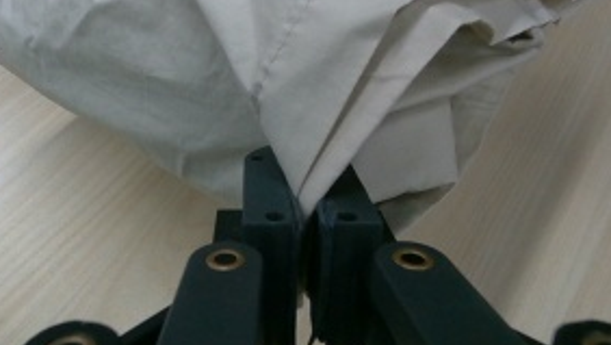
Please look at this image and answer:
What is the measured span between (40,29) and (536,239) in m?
0.22

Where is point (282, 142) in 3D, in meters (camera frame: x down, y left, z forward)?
(-0.006, 0.005, 0.089)

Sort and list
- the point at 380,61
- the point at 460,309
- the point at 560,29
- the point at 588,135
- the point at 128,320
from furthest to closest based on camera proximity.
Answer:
the point at 560,29
the point at 588,135
the point at 128,320
the point at 380,61
the point at 460,309

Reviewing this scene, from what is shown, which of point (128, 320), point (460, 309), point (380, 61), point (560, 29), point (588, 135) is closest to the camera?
point (460, 309)

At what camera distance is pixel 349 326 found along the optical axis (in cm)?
8.5

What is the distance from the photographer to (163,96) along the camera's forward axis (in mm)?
141

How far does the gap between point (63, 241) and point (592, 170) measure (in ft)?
0.83

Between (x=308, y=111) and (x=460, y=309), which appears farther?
(x=308, y=111)

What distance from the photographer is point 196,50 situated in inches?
4.62

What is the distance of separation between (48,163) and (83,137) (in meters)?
0.02

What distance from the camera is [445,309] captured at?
6.4 centimetres

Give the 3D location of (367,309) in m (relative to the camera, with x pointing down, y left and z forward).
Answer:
(0.023, -0.010, 0.082)

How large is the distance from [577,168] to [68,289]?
242mm

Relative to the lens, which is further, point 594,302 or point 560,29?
point 560,29

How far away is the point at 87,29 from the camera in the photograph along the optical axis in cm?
14.4

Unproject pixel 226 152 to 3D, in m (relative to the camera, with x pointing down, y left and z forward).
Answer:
(-0.006, 0.024, 0.139)

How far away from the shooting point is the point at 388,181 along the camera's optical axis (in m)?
0.12

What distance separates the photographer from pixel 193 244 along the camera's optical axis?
215 millimetres

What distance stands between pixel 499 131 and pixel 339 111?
188 mm

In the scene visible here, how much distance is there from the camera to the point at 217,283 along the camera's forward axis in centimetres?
6.6

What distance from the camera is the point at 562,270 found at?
0.21 metres

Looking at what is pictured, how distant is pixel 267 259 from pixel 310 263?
0.043 ft

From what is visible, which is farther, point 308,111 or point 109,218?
point 109,218
